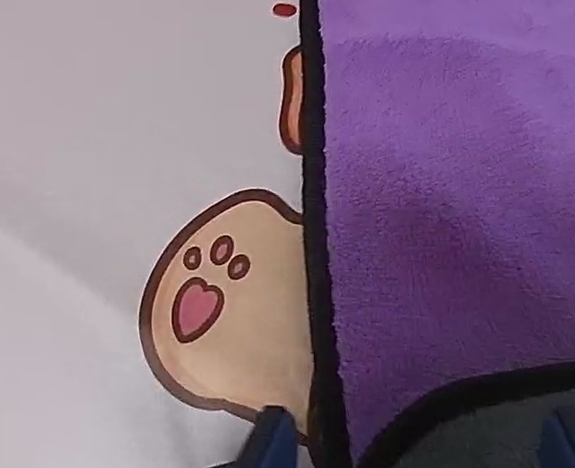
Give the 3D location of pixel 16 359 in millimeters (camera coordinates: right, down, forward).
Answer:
(-93, 38, 161)

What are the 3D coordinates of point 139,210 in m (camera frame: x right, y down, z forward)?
(-0.049, -0.008, 0.174)

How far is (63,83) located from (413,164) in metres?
0.14

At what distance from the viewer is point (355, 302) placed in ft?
0.52

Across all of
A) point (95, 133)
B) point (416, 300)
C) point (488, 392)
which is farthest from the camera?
point (95, 133)

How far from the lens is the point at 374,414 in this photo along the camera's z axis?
14.8cm

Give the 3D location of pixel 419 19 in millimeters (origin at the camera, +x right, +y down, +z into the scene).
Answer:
(46, -82, 190)

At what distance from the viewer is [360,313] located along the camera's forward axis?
15.7 centimetres

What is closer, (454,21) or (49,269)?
(49,269)

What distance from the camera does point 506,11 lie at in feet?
0.63

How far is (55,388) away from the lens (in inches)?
6.23

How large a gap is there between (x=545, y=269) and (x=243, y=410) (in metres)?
0.11

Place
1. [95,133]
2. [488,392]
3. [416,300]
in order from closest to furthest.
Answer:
[488,392], [416,300], [95,133]

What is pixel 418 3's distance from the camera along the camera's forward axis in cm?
19.2

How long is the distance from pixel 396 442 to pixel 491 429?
27 mm

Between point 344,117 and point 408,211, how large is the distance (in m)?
0.04

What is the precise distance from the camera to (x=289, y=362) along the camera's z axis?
159mm

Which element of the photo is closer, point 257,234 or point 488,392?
point 488,392

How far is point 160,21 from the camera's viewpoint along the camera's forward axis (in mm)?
198

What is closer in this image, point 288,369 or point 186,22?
point 288,369

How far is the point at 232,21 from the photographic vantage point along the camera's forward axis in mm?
196

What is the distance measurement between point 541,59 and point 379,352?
0.422ft

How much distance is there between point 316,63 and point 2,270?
131 millimetres
